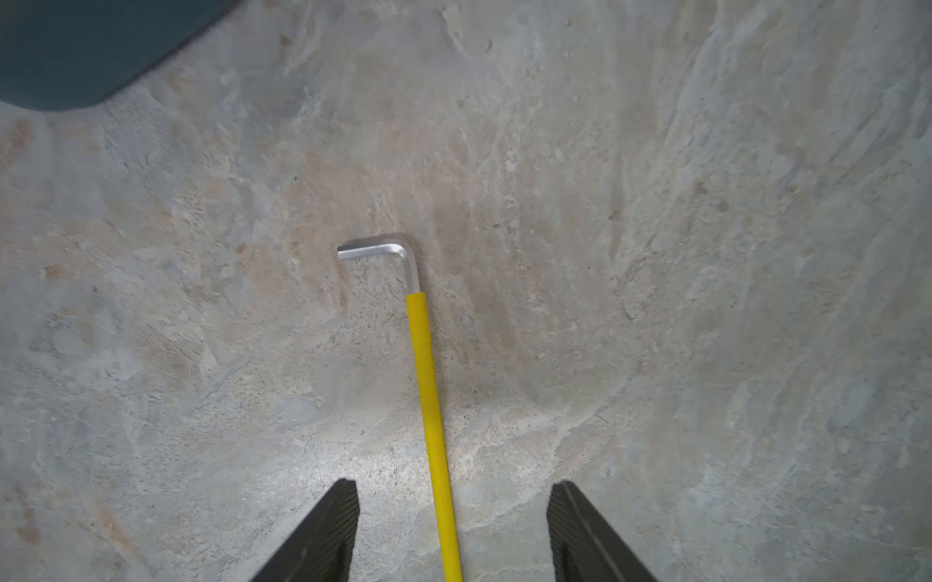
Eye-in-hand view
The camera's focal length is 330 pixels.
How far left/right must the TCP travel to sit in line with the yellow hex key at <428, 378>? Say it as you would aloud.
left: thirteen millimetres
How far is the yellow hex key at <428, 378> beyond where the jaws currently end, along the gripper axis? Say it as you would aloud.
sixty-two millimetres
